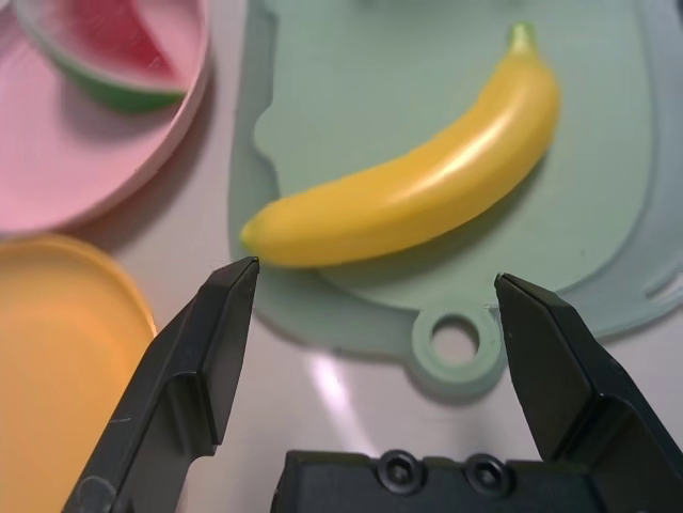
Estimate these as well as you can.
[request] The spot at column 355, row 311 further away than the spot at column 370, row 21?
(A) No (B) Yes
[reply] A
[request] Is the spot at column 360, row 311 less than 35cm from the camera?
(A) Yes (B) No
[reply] A
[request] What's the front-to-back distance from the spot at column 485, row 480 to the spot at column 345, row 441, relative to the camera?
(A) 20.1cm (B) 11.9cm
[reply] B
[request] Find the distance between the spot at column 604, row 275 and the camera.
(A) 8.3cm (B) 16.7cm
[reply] B
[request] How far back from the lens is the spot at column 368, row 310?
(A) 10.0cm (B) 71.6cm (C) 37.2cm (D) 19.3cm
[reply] D
